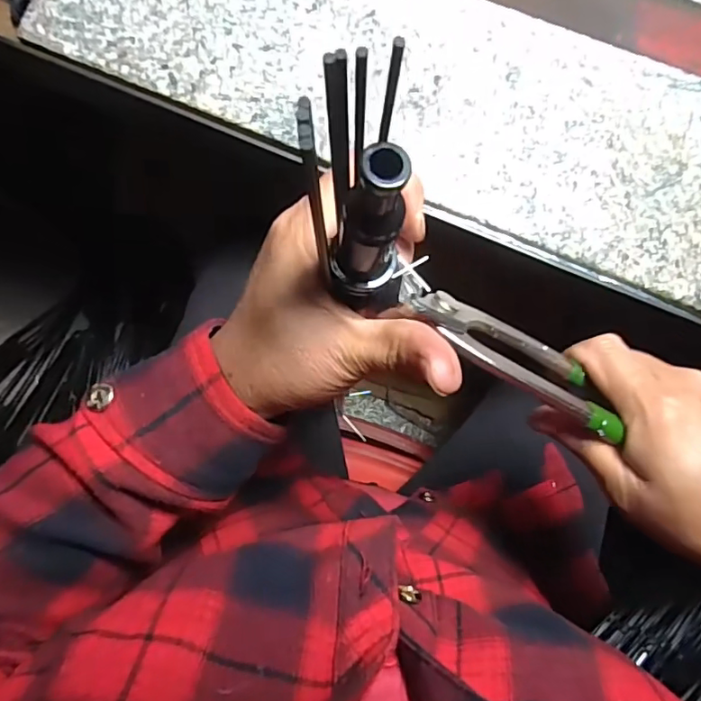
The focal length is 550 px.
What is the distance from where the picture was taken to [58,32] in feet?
1.11

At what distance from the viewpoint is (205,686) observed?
7.46 inches

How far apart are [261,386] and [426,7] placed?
10.87 inches

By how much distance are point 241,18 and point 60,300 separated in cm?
91.2

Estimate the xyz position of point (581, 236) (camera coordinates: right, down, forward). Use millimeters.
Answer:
(145, -70, 335)

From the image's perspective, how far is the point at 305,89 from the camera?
0.34 metres

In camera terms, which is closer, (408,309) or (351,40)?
(408,309)

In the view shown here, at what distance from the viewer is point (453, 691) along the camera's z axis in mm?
190

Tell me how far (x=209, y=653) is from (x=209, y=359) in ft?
0.36

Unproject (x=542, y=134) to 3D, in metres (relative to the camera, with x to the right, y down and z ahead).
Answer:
(0.123, -0.136, 0.344)

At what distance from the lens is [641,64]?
353 millimetres

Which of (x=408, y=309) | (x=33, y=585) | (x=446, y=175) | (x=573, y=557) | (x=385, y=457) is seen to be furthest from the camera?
(x=385, y=457)

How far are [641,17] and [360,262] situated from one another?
30.1 centimetres

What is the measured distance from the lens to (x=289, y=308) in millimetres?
209

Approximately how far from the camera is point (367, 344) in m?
0.20

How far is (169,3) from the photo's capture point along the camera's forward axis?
13.55 inches

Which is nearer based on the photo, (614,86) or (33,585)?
(33,585)

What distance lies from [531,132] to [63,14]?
0.28m

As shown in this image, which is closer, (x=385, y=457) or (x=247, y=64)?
(x=247, y=64)

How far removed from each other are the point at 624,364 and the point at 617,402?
1.7 cm

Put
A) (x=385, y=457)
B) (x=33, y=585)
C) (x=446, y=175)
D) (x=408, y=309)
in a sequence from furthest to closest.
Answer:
(x=385, y=457) → (x=446, y=175) → (x=33, y=585) → (x=408, y=309)

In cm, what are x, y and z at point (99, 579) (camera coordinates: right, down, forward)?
(-11.5, 10.7, 26.5)

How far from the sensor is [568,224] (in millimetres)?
335
